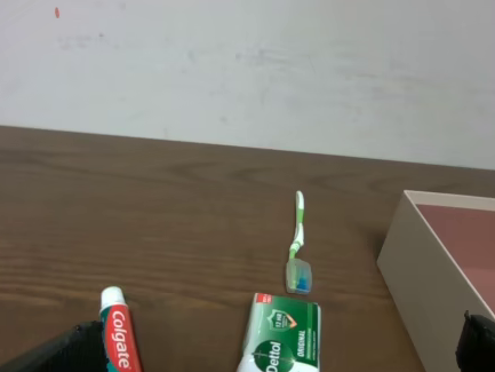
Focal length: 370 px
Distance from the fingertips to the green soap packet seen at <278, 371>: 6.5 inches.
